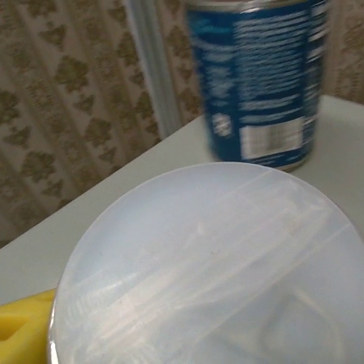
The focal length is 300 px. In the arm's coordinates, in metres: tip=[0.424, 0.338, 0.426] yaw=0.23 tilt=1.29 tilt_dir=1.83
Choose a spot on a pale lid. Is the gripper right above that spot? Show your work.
Pale lid: pixel (219, 265)
Where the gripper would land: (217, 294)
Offset right in the image ≈ 0.003 m
Offset up in the image ≈ -0.008 m, after correcting for the viewing angle (in raw pixels, the point is above the landing spot)
Image right, in the arm's axes = (cos(yaw), sin(yaw)) = (cos(0.23), sin(0.23)) = (0.974, 0.228)
Image up, in the arm's axes = (-sin(yaw), cos(yaw)) = (-0.228, 0.974)
Move = offset right * image right + offset up * image up = 0.003 * (0.974, 0.228) + (-0.008) * (-0.228, 0.974) = (0.005, -0.007) m
New position = tip + move = (0.424, 0.338) + (0.005, -0.007) = (0.429, 0.331) m
Distance to move = sqrt(0.005^2 + (-0.007)^2) = 0.009 m
Lined up (within 0.02 m)? 0.009 < 0.02, so yes
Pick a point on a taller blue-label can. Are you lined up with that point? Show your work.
Taller blue-label can: pixel (261, 83)
Where the gripper would land: (217, 294)
Offset right in the image ≈ 0.028 m
Offset up in the image ≈ 0.107 m
Image right, in the arm's axes = (cos(yaw), sin(yaw)) = (cos(0.23), sin(0.23)) = (0.974, 0.228)
Image up, in the arm's axes = (-sin(yaw), cos(yaw)) = (-0.228, 0.974)
Move = offset right * image right + offset up * image up = 0.028 * (0.974, 0.228) + 0.107 * (-0.228, 0.974) = (0.003, 0.111) m
New position = tip + move = (0.424, 0.338) + (0.003, 0.111) = (0.427, 0.449) m
Distance to move = sqrt(0.003^2 + 0.111^2) = 0.111 m
Lined up (within 0.02 m)? 0.111 >= 0.02, so no
